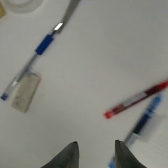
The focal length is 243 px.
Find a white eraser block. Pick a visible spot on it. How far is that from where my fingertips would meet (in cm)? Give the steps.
Where the fingertips would meet: pixel (96, 147), depth ≈ 14.9 cm
White eraser block: pixel (25, 91), depth ≈ 33.2 cm
Forward = object depth - fingertip depth = 33.2 - 14.9 = 18.3 cm
Right of the fingertips ≈ -10.4 cm
Down from the fingertips ≈ -5.2 cm
Total distance = sqrt(forward^2 + right^2 + down^2) = sqrt(18.3^2 + (-10.4)^2 + (-5.2)^2) = 21.7 cm
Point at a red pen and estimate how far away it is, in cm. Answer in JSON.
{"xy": [146, 95], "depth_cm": 29.9}
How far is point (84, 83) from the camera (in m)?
0.317
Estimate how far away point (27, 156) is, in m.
0.347
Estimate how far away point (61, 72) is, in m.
0.322
